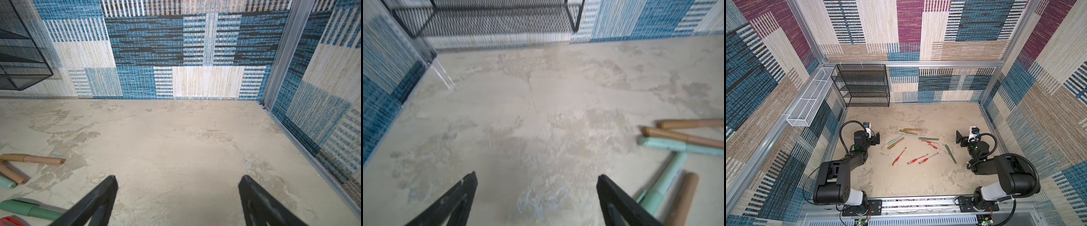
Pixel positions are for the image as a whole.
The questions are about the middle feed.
[request] How far should you strafe to line up with the mint cap at <662, 143> in mm? A rough figure will do. Answer in JSON. Positive means right.
[reply] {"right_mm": 188}
[request] Please find the distance between the brown cap at <664, 133> and the gripper's fingertips. Use mm. A rough figure will do. Answer in JSON.
[reply] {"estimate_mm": 227}
[request] Depth to the mint cap at <662, 143>, please. Use mm. A rough figure will do. Answer in JSON.
[reply] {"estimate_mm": 187}
